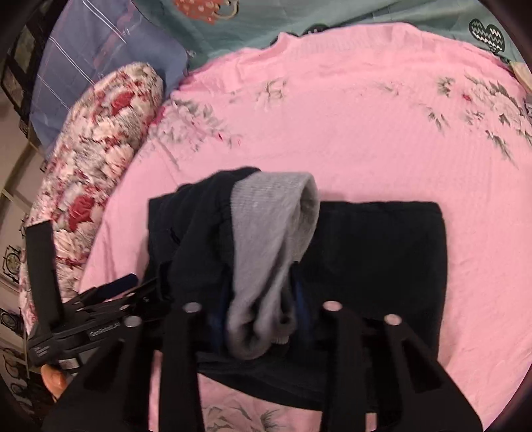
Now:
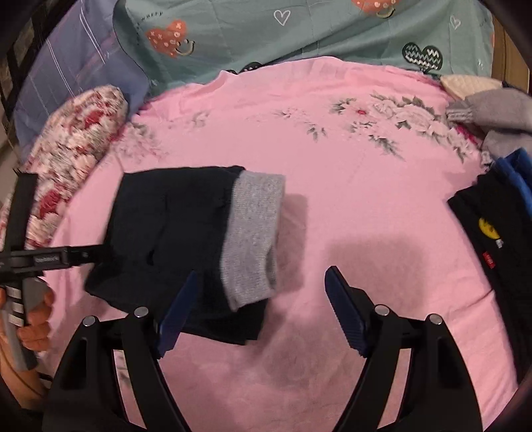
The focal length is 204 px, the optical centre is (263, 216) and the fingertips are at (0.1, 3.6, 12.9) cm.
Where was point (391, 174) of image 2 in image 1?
[513, 186]
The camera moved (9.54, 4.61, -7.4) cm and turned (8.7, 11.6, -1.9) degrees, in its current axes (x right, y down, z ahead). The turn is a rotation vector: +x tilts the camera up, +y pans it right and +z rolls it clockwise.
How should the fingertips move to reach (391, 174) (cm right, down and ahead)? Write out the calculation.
Match in image 1: (513, 186)
Lens distortion: too large to triangulate
Estimated depth ≈ 21.7 cm
Right of the camera ≈ 16.1 cm
Down from the camera ≈ -5.3 cm
Offset = (right, down, depth) - fingertips = (16.1, -5.3, 21.7) - (0.1, 3.6, 12.9) = (16.0, -8.9, 8.8) cm
Between the fingers? no
